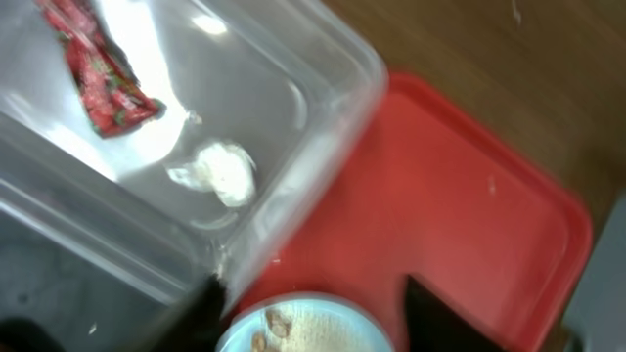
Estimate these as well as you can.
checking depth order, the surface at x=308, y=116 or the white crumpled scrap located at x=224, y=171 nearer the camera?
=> the white crumpled scrap located at x=224, y=171
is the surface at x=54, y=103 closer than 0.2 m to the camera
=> nope
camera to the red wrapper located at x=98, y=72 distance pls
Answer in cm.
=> 24.4 cm
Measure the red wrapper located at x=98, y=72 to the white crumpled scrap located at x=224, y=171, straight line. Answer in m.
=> 0.125 m
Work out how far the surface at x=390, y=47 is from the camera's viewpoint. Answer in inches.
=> 11.8 in
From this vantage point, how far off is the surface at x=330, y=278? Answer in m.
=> 0.291 m
